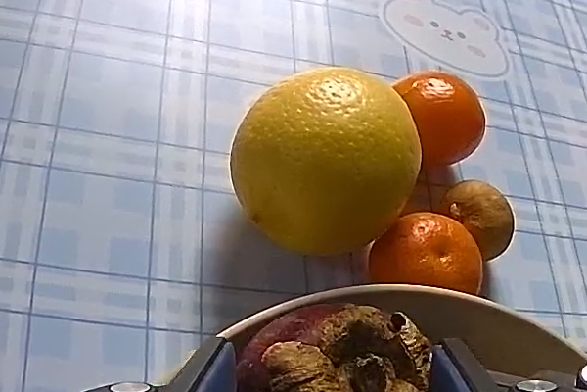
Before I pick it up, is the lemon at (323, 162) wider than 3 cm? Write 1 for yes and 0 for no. 1
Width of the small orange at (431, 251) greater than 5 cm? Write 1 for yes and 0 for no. 0
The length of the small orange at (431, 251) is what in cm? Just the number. 3.5
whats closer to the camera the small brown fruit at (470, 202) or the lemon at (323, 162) lemon
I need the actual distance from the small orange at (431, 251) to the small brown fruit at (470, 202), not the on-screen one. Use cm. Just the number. 3.1
